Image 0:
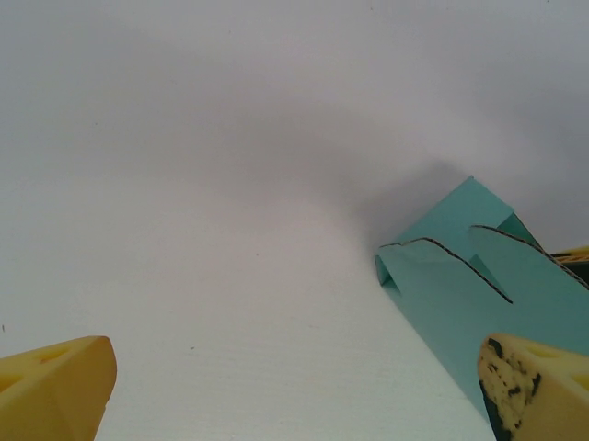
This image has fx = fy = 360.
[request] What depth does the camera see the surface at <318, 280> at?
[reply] The depth of the surface at <318, 280> is 0.273 metres.
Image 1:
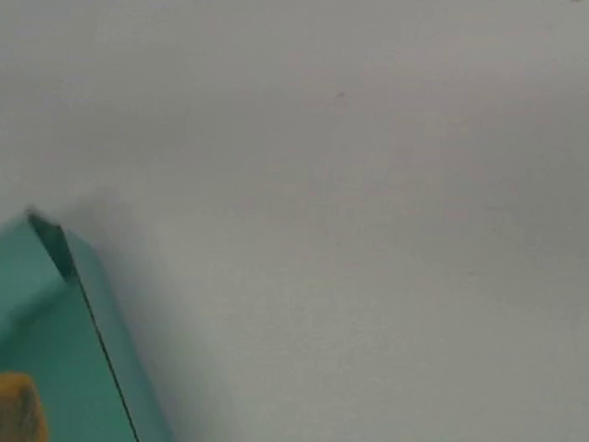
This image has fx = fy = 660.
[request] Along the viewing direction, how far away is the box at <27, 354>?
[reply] Along the camera's viewing axis, the box at <27, 354> is 0.355 metres out.
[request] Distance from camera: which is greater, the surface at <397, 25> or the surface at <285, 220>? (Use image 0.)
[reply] Of the surface at <397, 25> and the surface at <285, 220>, the one farther from the camera is the surface at <397, 25>.
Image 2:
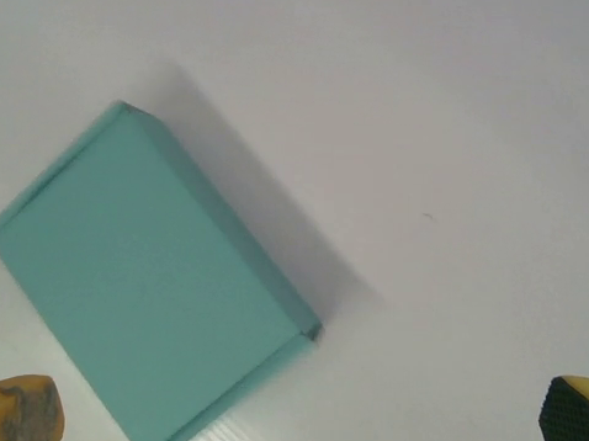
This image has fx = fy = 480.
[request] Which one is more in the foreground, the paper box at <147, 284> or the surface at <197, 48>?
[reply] Checking the paper box at <147, 284> against the surface at <197, 48>, the one with less depth is the paper box at <147, 284>.
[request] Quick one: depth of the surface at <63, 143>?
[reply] Measured from the camera, the surface at <63, 143> is 0.290 metres away.
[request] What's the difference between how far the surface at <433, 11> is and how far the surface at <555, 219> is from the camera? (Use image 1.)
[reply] Along the optical axis, the surface at <433, 11> is offset behind the surface at <555, 219> by 0.064 metres.
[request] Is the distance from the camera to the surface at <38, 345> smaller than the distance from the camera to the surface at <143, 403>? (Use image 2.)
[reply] No
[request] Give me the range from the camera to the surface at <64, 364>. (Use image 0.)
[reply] The photo places the surface at <64, 364> at a depth of 0.076 metres.
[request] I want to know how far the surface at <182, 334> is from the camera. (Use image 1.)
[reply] The depth of the surface at <182, 334> is 0.331 metres.
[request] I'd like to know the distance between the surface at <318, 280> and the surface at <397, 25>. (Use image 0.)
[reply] Measured in 3D, the distance from the surface at <318, 280> to the surface at <397, 25> is 0.246 metres.
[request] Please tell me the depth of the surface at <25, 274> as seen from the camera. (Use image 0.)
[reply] From the lens, the surface at <25, 274> is about 0.239 metres away.
